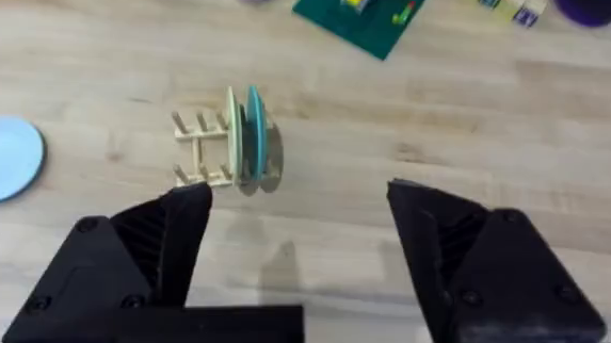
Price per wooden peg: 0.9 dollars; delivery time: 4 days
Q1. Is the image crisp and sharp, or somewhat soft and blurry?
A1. The image is somewhat soft and blurry.

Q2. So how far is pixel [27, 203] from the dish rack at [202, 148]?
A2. about 22.1 centimetres

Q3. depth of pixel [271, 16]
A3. about 57.8 centimetres

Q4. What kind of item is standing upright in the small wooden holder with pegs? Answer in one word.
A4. Plates

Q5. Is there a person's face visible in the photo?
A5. No, there isn't.

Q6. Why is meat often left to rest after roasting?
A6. Resting helps the meat hold on to its juices when it is cut.

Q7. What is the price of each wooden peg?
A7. Each wooden peg costs 0.9 dollars.

